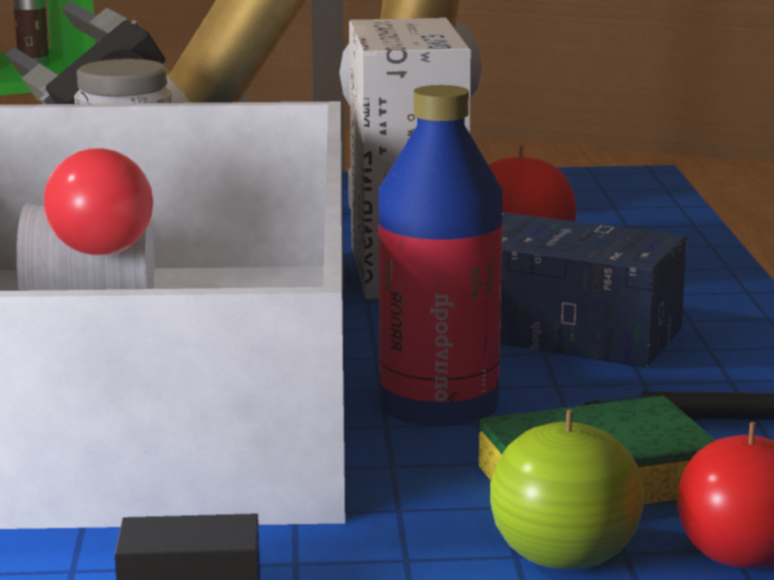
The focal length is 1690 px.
Out of the surface at 270,159 and the bottle at pixel 439,271, the one further from the camera is the surface at 270,159.
The ball at pixel 98,201 has a depth from the camera of 1011 millimetres.
The picture puts the surface at 345,206 at a depth of 1350 millimetres.
The actual distance between the ball at pixel 98,201 and the box at pixel 590,289 is close to 301 millimetres.
Relative to the camera, the box at pixel 590,289 sits at a depth of 1020 millimetres.
